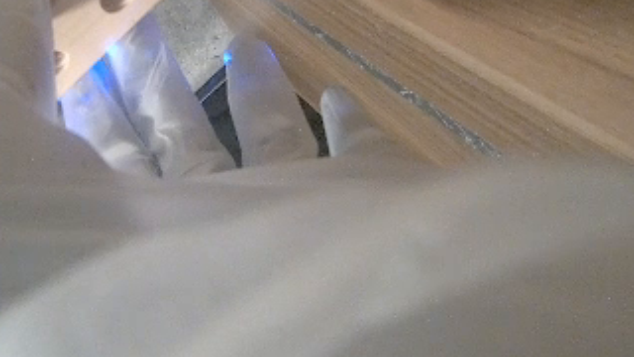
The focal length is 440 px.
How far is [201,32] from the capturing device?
0.80 m

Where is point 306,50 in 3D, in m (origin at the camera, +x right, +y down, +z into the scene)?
(-0.015, -0.127, 0.484)

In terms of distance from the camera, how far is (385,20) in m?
0.29

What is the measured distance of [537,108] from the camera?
24.3cm

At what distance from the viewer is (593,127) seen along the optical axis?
0.22m

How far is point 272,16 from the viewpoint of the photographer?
0.49m

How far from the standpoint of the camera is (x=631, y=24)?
169 millimetres

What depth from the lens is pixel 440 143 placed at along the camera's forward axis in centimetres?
37.8

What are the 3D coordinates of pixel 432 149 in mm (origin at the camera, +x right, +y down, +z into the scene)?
(88, -23, 401)

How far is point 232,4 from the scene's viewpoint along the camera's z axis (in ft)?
1.98

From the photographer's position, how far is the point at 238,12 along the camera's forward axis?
0.61m
